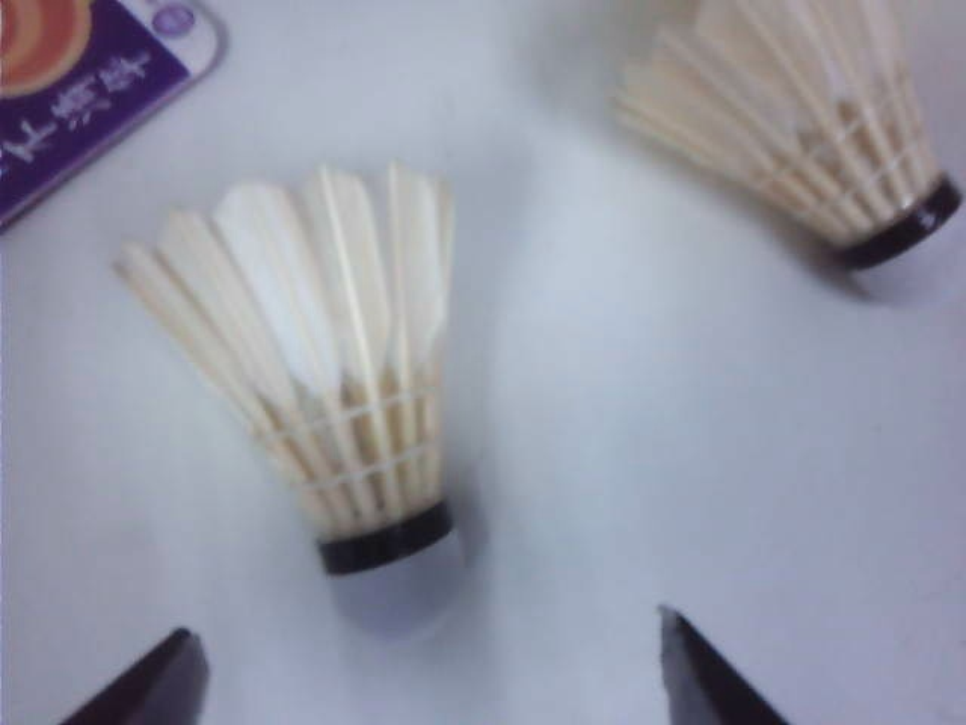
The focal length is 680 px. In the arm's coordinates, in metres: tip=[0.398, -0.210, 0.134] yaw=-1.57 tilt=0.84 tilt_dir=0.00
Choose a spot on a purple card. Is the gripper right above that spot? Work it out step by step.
Purple card: pixel (91, 91)
Where the gripper would land: (446, 628)
Offset right in the picture ≈ -0.094 m
Offset up in the picture ≈ 0.122 m
Picture right, in the arm's axes = (cos(yaw), sin(yaw)) = (cos(-1.57), sin(-1.57)) = (0.001, -1.000)
Picture up, in the arm's axes = (-sin(yaw), cos(yaw)) = (1.000, 0.001)
Move = offset right * picture right + offset up * picture up = -0.094 * (0.001, -1.000) + 0.122 * (1.000, 0.001) = (0.122, 0.094) m
Target = tip + move = (0.398, -0.210) + (0.122, 0.094) = (0.520, -0.116) m
Length of the move = sqrt(0.122^2 + 0.094^2) = 0.154 m
Lined up (within 0.02 m)? 0.154 >= 0.02, so no
